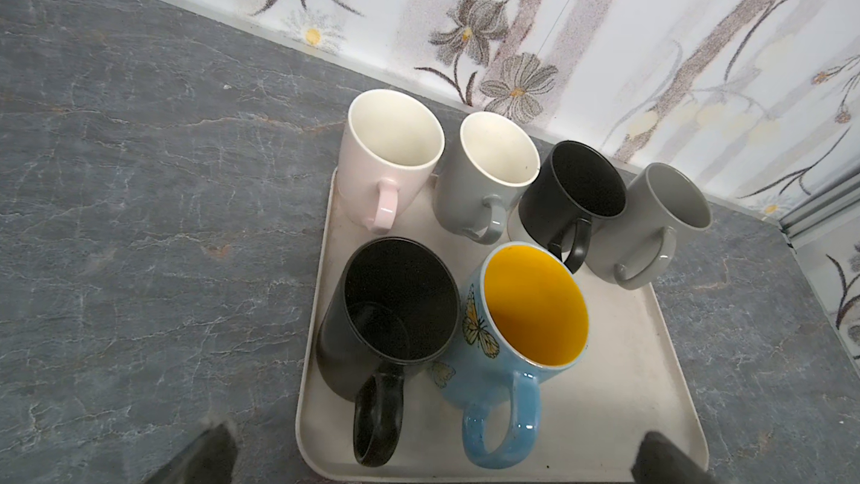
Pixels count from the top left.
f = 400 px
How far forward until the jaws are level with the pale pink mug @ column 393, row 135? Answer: 11.5 inches
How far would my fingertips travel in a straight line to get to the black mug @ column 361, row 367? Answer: 6.2 inches
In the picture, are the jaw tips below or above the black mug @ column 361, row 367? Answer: below
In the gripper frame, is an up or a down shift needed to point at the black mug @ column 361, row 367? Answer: down
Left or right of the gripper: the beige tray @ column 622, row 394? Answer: right
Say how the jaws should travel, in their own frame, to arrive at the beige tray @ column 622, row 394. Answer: right: 7.2 inches / down: 8.8 inches / forward: 8.2 inches
